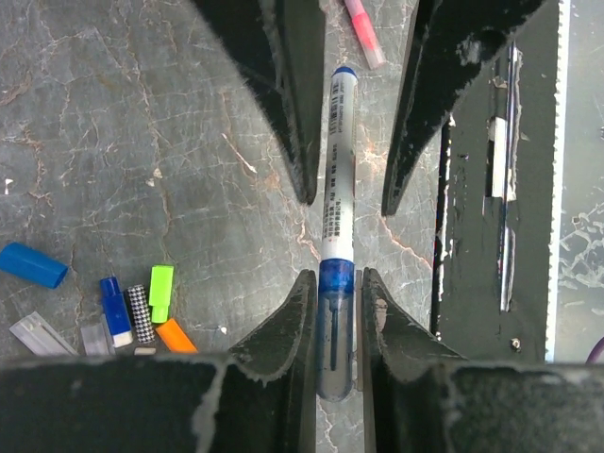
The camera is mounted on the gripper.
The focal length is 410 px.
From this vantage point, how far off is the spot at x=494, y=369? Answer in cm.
3.3 centimetres
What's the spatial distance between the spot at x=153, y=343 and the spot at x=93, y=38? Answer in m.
0.192 metres
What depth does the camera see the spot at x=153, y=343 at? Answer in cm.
26.7 centimetres
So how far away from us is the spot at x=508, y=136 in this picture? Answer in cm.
33.9 centimetres
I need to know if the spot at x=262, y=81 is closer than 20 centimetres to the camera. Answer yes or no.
yes
